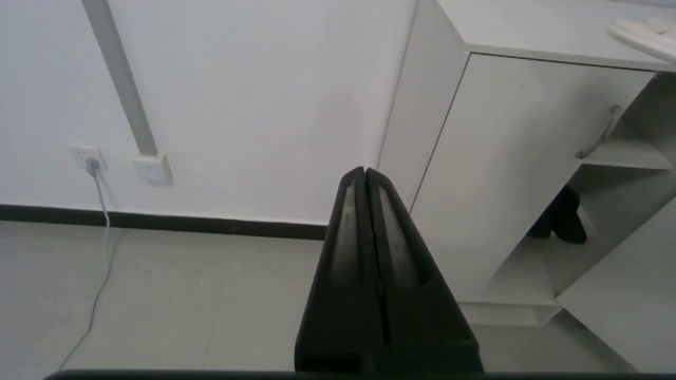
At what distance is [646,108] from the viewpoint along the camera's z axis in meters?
0.685

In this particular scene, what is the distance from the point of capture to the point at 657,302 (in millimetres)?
687

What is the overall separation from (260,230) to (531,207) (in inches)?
28.59

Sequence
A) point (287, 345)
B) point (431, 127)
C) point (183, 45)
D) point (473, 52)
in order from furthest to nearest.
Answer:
point (287, 345) → point (183, 45) → point (431, 127) → point (473, 52)

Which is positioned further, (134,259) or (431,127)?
(134,259)

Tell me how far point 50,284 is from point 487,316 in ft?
3.897

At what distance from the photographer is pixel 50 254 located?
3.141ft

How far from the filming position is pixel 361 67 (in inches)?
27.27

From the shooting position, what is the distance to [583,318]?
32.45 inches

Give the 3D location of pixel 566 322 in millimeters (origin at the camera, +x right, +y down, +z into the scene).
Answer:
(666, 376, 991)

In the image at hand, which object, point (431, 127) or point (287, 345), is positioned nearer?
point (431, 127)

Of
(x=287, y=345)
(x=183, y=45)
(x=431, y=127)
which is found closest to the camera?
(x=431, y=127)

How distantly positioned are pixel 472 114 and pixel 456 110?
23 millimetres

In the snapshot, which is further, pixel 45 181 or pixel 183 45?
pixel 45 181

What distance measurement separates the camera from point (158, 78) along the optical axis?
2.336ft

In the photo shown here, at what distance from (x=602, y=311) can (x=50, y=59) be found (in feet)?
4.282

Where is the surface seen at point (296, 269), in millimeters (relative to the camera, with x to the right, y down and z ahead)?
(-117, 222, 999)

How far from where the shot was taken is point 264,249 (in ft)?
3.373

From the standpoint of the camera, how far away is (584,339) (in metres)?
0.965

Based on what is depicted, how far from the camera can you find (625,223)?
705mm

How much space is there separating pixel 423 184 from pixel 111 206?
90.3cm

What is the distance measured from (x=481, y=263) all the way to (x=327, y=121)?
44.9 centimetres

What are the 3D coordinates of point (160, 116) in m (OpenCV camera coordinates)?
(-0.398, -0.171, 0.774)
